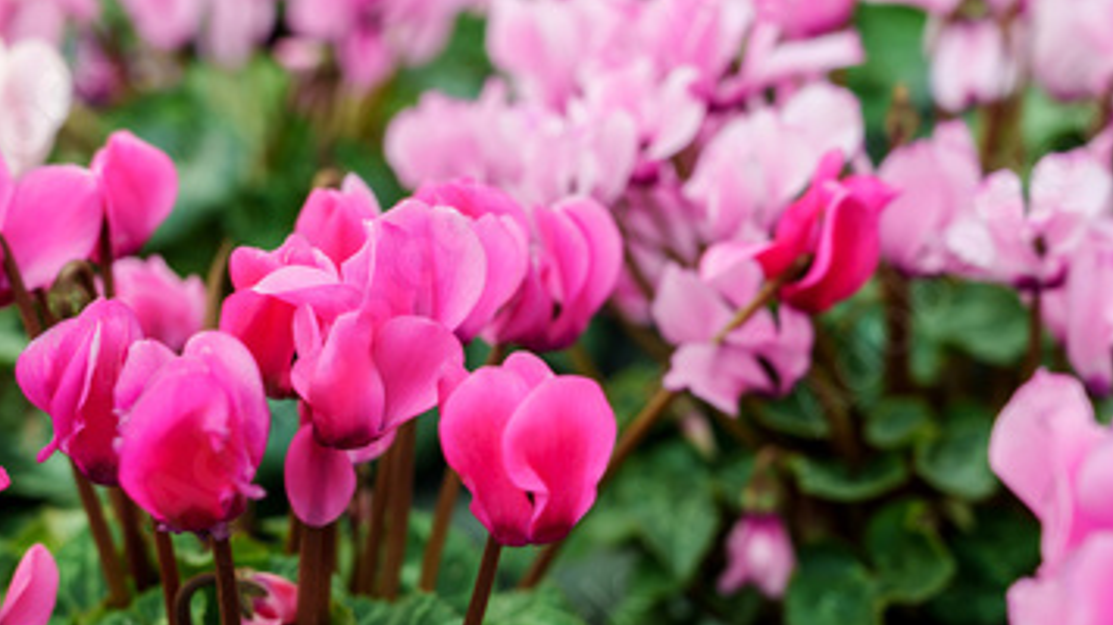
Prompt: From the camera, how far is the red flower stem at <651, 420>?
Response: Roughly 25.4 in.

